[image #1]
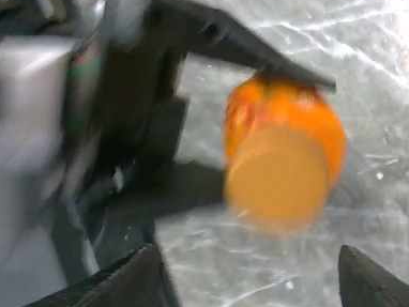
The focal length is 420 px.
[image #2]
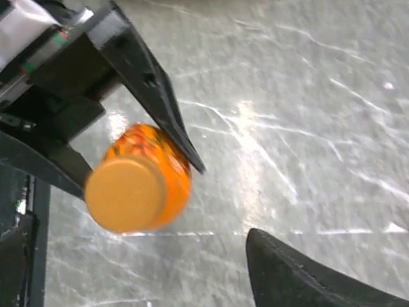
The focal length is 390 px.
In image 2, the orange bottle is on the left.
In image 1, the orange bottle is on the right.
